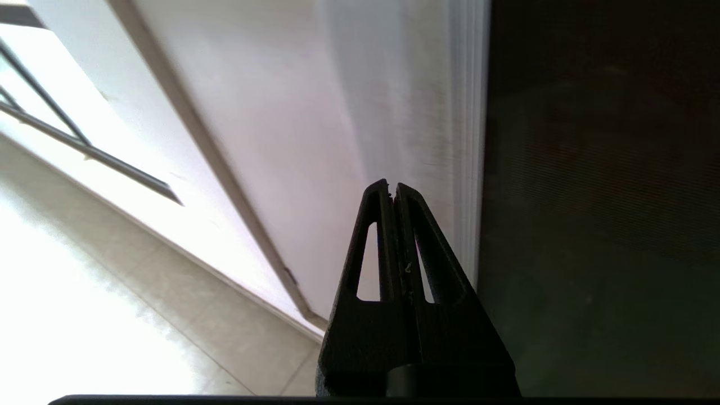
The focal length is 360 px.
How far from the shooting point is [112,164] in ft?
5.824

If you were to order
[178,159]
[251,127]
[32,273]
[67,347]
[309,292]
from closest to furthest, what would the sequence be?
[251,127], [178,159], [309,292], [67,347], [32,273]

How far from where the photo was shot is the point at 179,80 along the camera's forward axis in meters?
0.776

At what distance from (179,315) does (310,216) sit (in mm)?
1290

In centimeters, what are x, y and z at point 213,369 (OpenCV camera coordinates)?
(-62.2, 68.9, 152.4)

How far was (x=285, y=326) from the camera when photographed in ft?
5.176

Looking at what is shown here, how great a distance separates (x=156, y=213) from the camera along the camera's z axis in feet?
5.791

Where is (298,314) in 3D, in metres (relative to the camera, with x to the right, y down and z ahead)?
(-0.240, 0.419, 1.397)

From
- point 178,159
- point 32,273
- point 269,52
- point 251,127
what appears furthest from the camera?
point 32,273

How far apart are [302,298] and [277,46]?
1.010m

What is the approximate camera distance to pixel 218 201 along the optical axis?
3.416ft

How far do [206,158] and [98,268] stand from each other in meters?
1.723

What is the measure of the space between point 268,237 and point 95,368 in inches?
49.80

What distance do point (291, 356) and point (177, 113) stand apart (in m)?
1.065

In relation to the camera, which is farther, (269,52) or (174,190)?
(174,190)

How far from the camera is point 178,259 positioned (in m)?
2.006

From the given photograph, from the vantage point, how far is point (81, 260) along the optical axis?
7.112 feet

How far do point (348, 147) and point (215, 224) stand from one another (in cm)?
82.6

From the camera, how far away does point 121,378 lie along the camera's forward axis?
1588 millimetres

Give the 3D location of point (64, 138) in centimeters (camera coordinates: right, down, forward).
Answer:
(-172.2, -38.3, 209.9)

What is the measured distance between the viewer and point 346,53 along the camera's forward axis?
437mm

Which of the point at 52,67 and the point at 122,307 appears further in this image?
the point at 122,307

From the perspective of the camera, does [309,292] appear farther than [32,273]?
No
